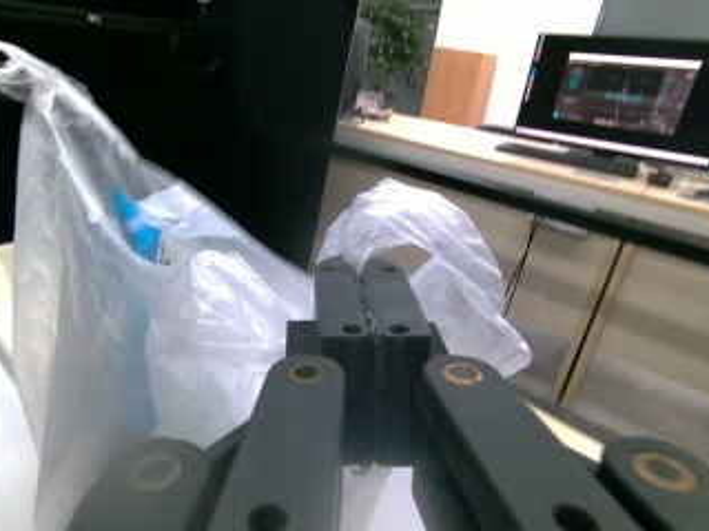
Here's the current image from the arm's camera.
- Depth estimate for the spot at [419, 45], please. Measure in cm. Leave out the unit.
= 415.1
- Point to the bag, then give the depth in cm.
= [85, 288], 16.1 centimetres
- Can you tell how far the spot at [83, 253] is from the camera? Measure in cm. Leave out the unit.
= 16.2
